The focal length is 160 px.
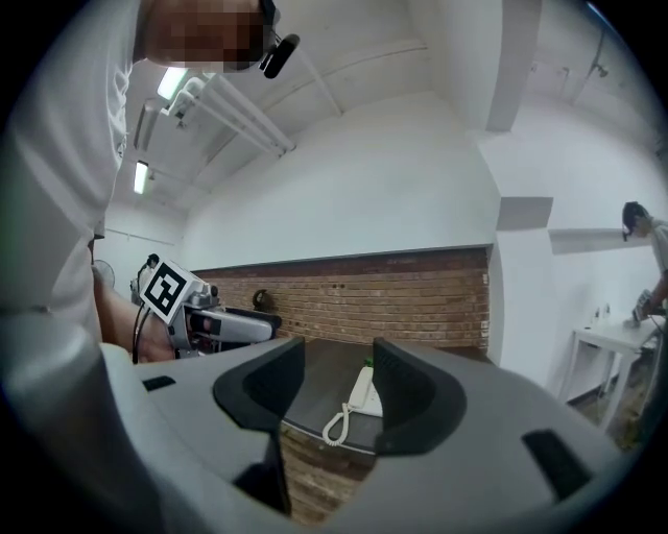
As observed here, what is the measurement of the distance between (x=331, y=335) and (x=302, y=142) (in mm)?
2091

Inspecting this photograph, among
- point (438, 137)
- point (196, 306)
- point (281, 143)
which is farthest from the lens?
point (281, 143)

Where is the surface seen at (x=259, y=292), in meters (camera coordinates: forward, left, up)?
(1.461, 0.788, -0.311)

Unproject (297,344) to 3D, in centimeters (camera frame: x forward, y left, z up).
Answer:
(8.8, 2.5, -5.1)

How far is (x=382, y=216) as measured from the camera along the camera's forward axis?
105.5cm

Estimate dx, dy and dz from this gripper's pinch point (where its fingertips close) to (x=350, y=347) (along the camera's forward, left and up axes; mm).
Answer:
(931, -92, -564)

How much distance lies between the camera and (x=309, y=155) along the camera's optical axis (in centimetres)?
147.4

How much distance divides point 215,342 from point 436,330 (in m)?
1.165

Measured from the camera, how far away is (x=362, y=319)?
3.733ft

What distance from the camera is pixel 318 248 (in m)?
1.237

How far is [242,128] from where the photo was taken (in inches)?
49.91

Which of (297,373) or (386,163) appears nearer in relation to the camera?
(297,373)

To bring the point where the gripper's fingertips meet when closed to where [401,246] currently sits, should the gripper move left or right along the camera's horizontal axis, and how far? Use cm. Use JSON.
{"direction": "right", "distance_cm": 41.4}

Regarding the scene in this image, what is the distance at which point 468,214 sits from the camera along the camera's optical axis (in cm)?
81.0

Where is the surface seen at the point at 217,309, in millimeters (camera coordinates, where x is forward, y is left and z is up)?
(202, 185, -74)

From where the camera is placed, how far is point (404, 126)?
106.8 cm

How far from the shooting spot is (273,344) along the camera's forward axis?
7.9 centimetres

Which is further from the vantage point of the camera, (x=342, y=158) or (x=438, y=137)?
(x=342, y=158)

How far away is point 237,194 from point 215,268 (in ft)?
3.793

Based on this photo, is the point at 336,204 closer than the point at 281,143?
Yes

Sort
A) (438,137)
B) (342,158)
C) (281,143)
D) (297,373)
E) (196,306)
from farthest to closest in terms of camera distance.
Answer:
1. (281,143)
2. (342,158)
3. (438,137)
4. (196,306)
5. (297,373)

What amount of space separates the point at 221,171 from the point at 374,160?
269.3 centimetres

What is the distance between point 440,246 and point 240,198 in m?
2.424

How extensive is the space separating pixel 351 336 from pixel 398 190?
3.763 feet

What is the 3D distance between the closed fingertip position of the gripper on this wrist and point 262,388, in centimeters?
5.7

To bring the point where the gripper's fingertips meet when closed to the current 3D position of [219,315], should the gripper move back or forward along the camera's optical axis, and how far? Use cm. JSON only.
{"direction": "forward", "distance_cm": 4.8}

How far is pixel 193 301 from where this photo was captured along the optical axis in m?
0.156
